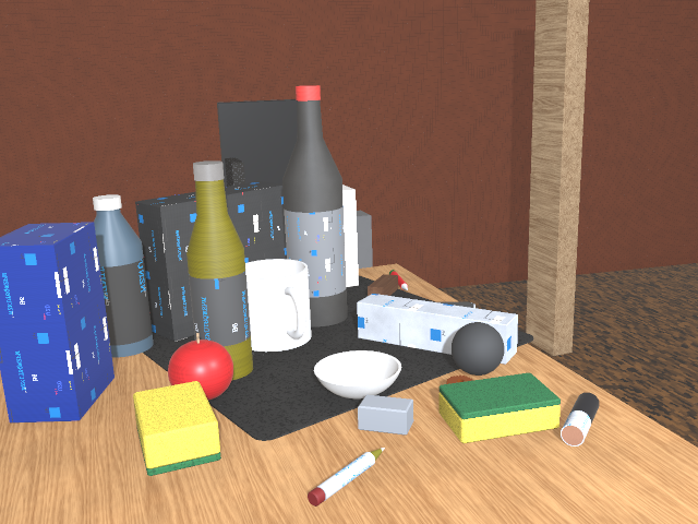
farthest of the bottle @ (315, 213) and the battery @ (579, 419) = the bottle
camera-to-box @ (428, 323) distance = 832 millimeters
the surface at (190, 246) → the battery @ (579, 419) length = 421 millimeters
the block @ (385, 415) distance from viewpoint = 655 millimeters
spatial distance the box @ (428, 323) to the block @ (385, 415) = 198 millimeters
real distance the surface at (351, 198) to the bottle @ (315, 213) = 177 millimeters
